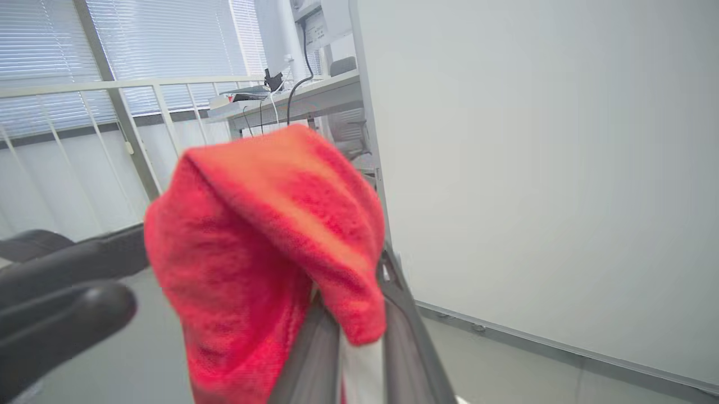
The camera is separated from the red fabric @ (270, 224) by 0.061 m.
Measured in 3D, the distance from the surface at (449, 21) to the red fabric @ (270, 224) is 0.638 m.
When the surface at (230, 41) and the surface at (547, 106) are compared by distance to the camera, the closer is the surface at (547, 106).
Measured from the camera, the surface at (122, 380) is 0.827 m away.
